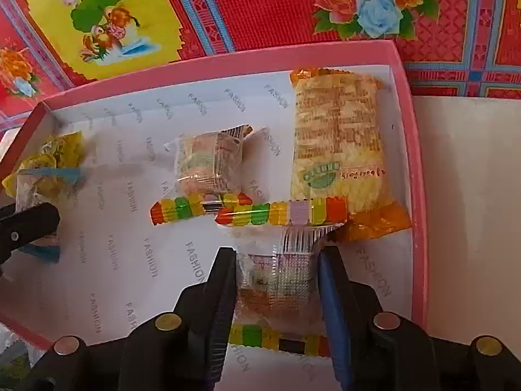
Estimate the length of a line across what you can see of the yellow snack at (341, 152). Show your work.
Real span ≈ 3.8 cm
Edges: (293, 163), (382, 144)
Span in pixels = √((382 - 293)² + (163 - 144)²) = 91 px
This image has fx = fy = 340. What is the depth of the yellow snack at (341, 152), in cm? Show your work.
Depth = focal length × real span / span in pixels = 340 × 3.8 / 91 = 14.2 cm
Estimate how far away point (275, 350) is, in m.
0.114
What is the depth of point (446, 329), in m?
0.110
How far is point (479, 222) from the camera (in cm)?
13.1
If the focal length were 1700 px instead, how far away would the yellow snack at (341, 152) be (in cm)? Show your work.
Depth = focal length × real span / span in pixels = 1700 × 3.8 / 91 = 71.0 cm
